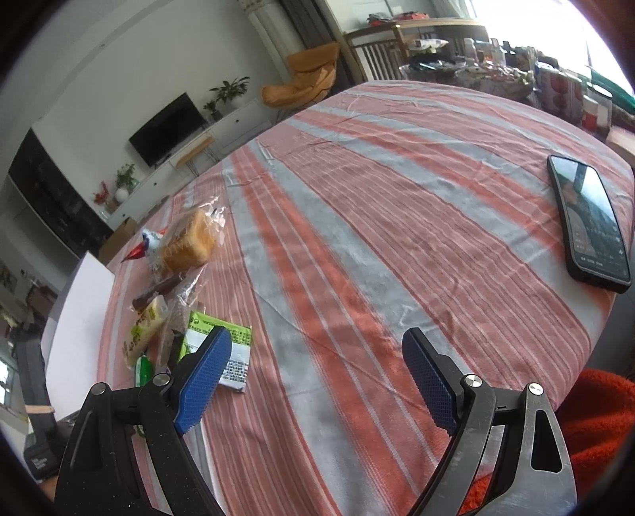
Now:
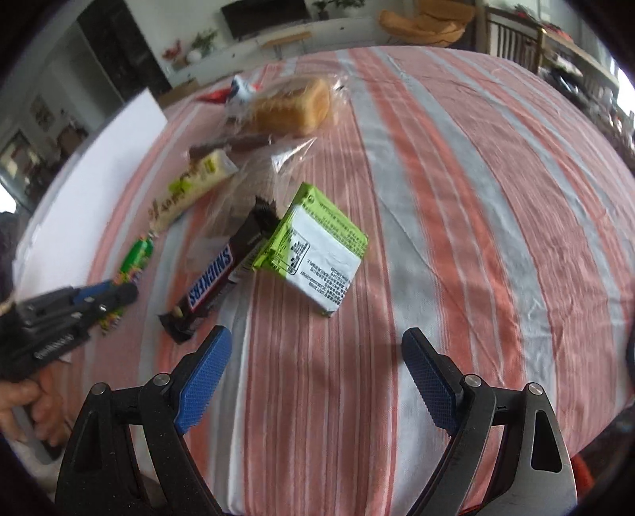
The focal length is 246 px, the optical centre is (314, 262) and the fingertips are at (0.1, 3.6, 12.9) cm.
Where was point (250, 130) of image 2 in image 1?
[168, 273]
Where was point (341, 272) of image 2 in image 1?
[236, 360]
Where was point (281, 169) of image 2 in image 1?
[188, 301]
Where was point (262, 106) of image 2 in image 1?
[165, 253]
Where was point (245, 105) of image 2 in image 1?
[156, 254]
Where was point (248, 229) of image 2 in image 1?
[175, 351]
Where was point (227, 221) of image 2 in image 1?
[166, 351]
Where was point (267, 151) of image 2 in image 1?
[181, 287]
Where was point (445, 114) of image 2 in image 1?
[302, 185]
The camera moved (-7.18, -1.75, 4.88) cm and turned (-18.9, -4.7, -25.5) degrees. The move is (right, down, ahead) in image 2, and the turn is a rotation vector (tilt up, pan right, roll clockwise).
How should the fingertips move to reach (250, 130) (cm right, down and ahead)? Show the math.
Match in image 1: (168, 273)
Lens distortion: too large to triangulate
Depth by eye ≈ 22.1 cm
Right of the camera ≈ -6.6 cm
Down from the camera ≈ -13.5 cm
From the fingertips = (right, down, depth) − fingertips = (-6.6, -13.5, 22.1) − (0.1, 3.6, 12.9) = (-6.7, -17.1, 9.2) cm
Between the fingers? no
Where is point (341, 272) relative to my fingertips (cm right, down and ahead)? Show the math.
Match in image 1: (236, 360)
Lens distortion: too large to triangulate
Depth by eye ≈ 13.1 cm
Right of the camera = (x − centre x) × depth ÷ focal length = (341 − 314) × 13.1 ÷ 246 = 1.4 cm
Down from the camera = (y − centre y) × depth ÷ focal length = (272 − 262) × 13.1 ÷ 246 = 0.5 cm
From the fingertips = (right, down, depth) − fingertips = (1.4, 0.5, 13.1) − (0.1, 3.6, 12.9) = (1.3, -3.1, 0.2) cm
Between the fingers? no
